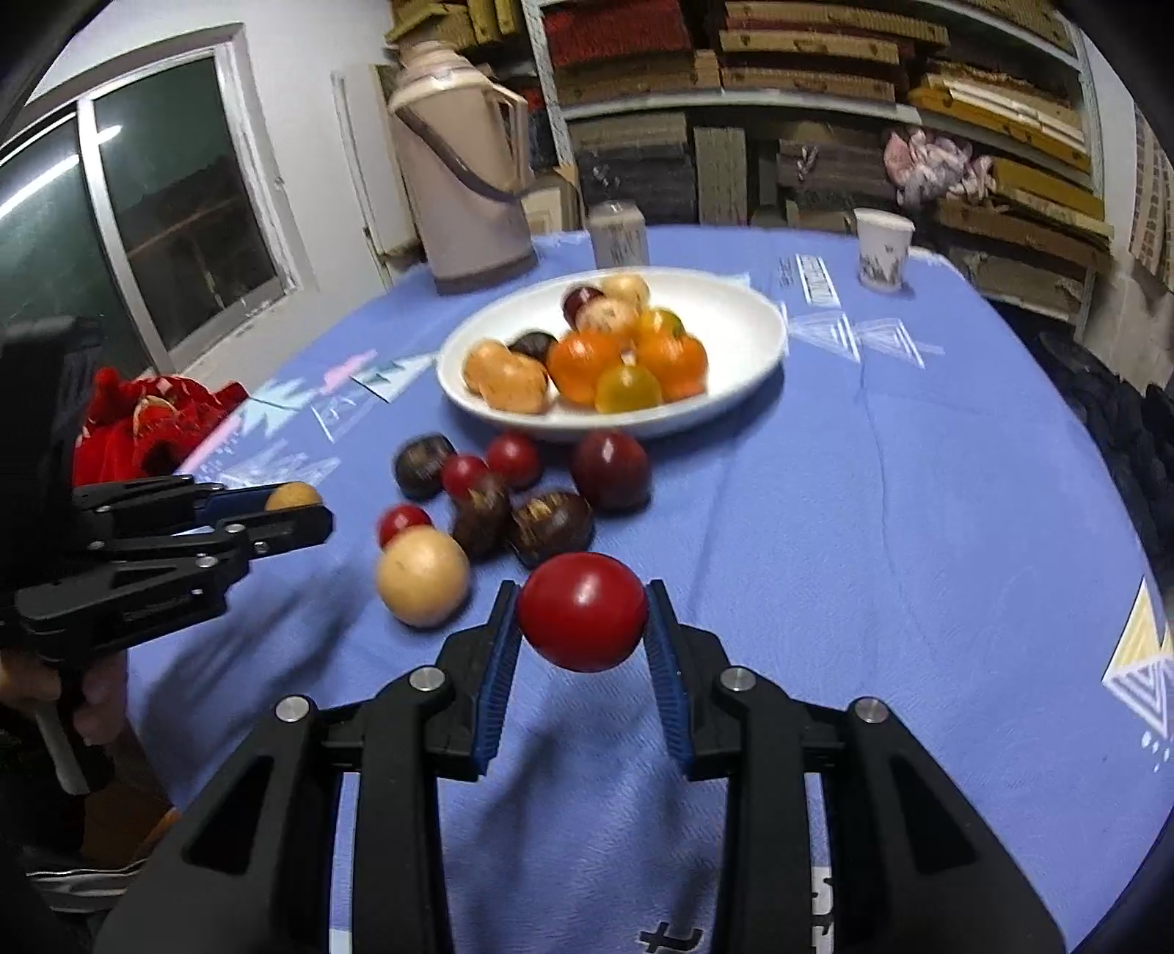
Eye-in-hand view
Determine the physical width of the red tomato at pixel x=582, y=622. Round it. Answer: 0.03 metres.
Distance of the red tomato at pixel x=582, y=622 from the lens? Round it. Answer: 0.10 metres.
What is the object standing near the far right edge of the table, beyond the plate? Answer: A white paper cup with a printed design.
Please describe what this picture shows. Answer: Two black grippers hold small round items over a table with a blue patterned cloth, on which there are assorted fruits and other foods, a white plate of more food, a large flask, a can and a paper cup, with loaded shelves behind.
